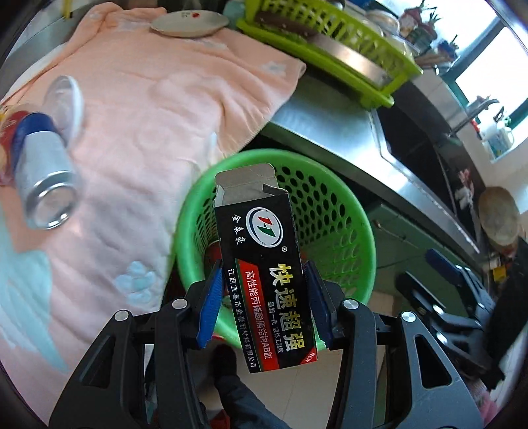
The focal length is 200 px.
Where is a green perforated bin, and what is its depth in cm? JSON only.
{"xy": [333, 211], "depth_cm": 33.2}
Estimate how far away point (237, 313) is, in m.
0.10
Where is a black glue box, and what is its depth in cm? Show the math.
Position in the image: (264, 264)
Endpoints: (224, 274), (301, 260)
Span in pixels = √((301 - 224)² + (274 - 260)²) = 78 px
Real span ≈ 4.4 cm
Distance = focal length · real span / span in pixels = 200 · 4.4 / 78 = 11.3 cm
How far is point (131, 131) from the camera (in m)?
0.17
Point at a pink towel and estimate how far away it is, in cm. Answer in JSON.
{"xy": [139, 109], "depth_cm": 18.4}
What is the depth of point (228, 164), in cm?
24.3
